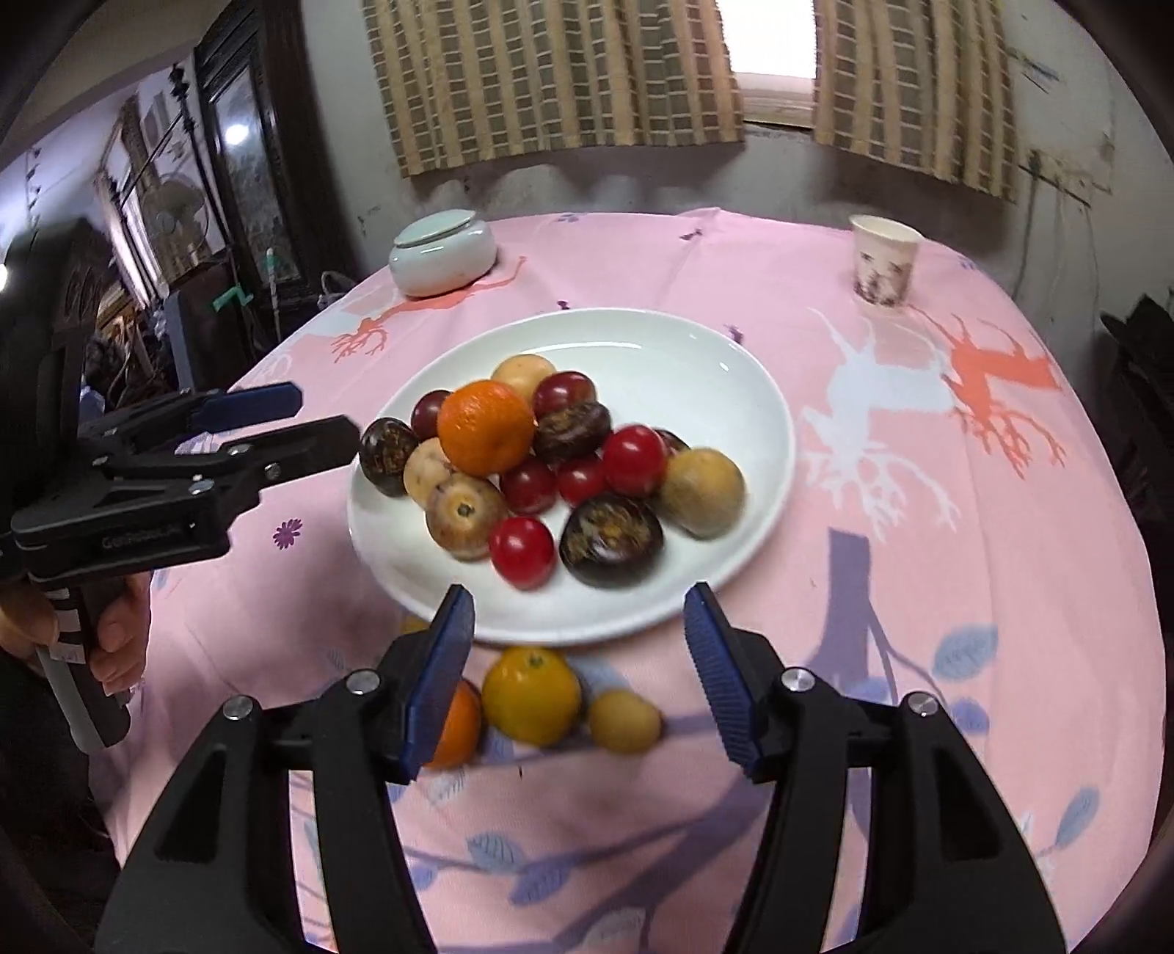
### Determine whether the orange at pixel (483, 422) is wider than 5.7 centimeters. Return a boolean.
False

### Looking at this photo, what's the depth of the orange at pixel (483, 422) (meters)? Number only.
0.200

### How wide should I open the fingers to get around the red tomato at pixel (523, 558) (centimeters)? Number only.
3.0

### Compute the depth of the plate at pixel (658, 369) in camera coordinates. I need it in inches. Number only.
11.8

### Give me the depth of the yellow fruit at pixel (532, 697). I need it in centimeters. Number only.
14.6

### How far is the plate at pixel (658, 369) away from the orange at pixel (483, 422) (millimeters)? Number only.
148

